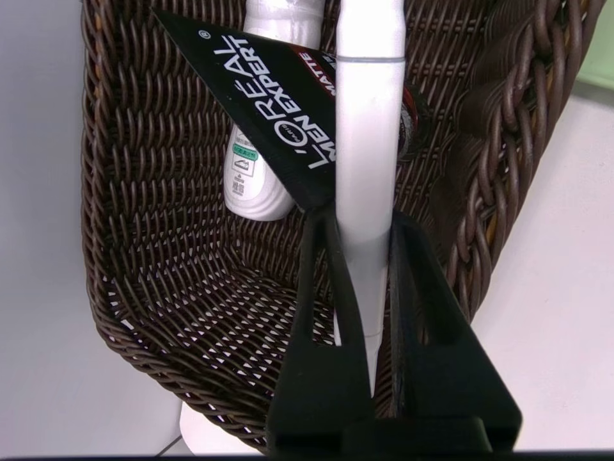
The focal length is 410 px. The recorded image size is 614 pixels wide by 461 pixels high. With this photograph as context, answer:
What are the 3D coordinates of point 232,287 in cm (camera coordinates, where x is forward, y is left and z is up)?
(28.9, 5.1, -3.9)

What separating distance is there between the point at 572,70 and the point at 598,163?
0.108 metres

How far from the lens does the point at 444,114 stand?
0.212 metres

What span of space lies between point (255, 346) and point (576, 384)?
0.599ft

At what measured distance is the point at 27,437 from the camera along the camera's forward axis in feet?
0.899

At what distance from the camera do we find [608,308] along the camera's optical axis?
20.0cm

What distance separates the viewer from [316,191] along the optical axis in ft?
0.458

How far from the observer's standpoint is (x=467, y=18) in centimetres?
19.7

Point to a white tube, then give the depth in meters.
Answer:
(369, 148), 0.133 meters

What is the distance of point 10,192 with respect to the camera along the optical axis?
0.674ft

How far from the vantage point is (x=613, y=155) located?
185 mm

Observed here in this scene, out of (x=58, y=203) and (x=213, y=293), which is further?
(x=213, y=293)

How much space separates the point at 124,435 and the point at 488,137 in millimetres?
382

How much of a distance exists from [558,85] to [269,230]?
20.6 cm

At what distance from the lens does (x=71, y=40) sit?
199 millimetres

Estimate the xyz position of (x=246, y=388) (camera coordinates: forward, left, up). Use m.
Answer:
(0.225, 0.032, -0.086)

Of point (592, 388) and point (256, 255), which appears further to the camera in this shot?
point (256, 255)

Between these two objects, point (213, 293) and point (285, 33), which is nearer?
point (285, 33)
